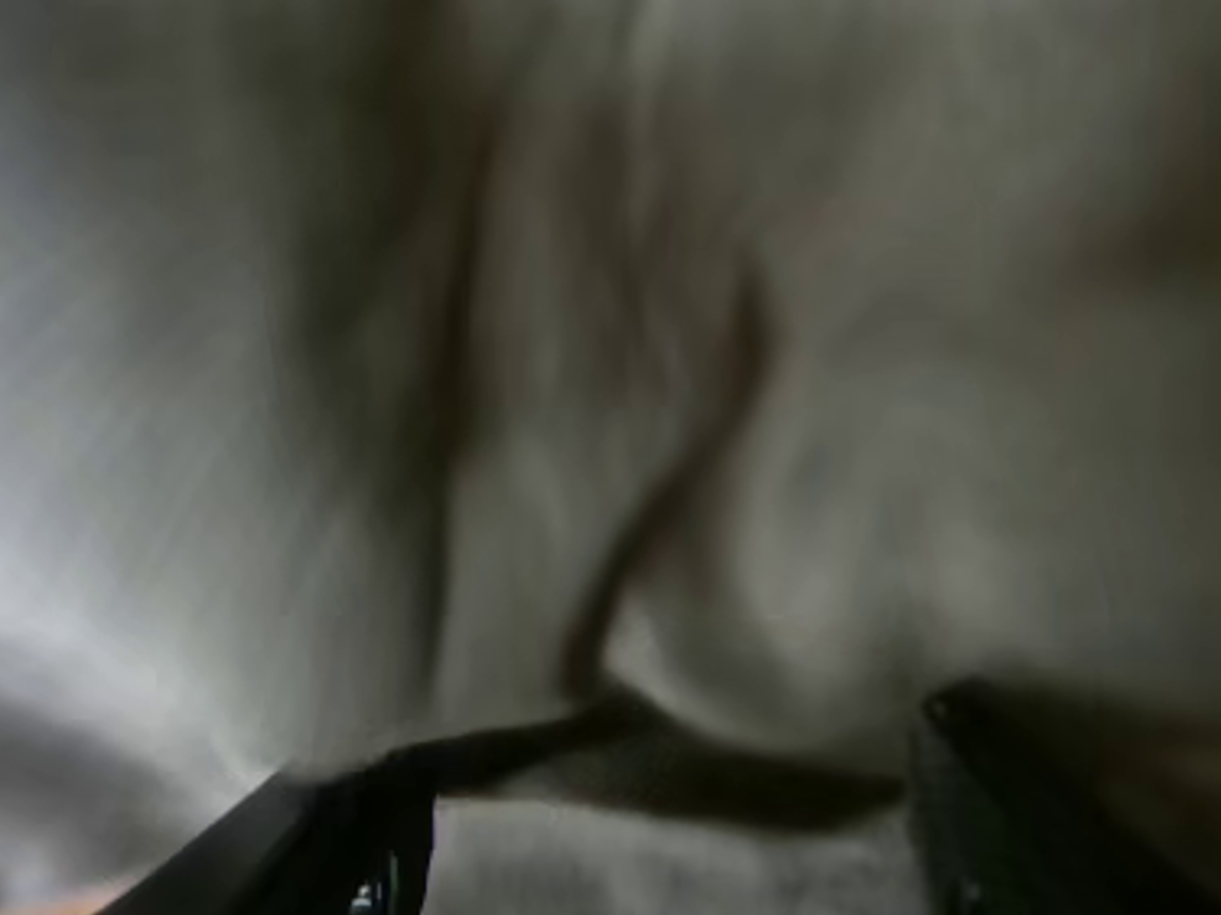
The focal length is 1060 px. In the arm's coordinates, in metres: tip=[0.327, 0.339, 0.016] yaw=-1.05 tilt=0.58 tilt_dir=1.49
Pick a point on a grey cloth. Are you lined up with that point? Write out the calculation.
Grey cloth: at (766, 252)
Where the gripper would land: (717, 707)
Gap right in the image ≈ 0.005 m
Gap up in the image ≈ 0.045 m
Image right, in the arm's axes = (cos(yaw), sin(yaw)) = (cos(-1.05), sin(-1.05)) = (0.498, -0.867)
Image up, in the arm's axes = (-sin(yaw), cos(yaw)) = (0.867, 0.498)
Move = gap right × image right + gap up × image up = 0.005 × (0.498, -0.867) + 0.045 × (0.867, 0.498) = (0.042, 0.018) m
Target = tip + move = (0.327, 0.339) + (0.042, 0.018) = (0.369, 0.357) m
Distance to move = √(0.042² + 0.018²) = 0.046 m
Lined up (within 0.02 m)? 0.046 ≥ 0.02, so no
